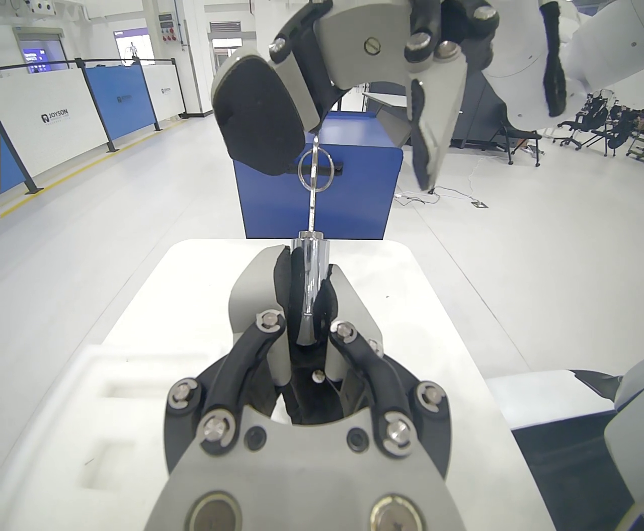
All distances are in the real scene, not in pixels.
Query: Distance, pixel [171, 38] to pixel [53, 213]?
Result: 4.37 m
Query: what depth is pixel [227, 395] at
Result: 0.07 m
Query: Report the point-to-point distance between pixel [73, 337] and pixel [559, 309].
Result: 2.56 m
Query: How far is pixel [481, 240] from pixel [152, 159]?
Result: 3.86 m
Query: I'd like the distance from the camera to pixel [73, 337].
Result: 1.07 m
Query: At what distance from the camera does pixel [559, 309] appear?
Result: 1.29 m
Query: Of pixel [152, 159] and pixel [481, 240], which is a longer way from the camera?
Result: pixel [152, 159]
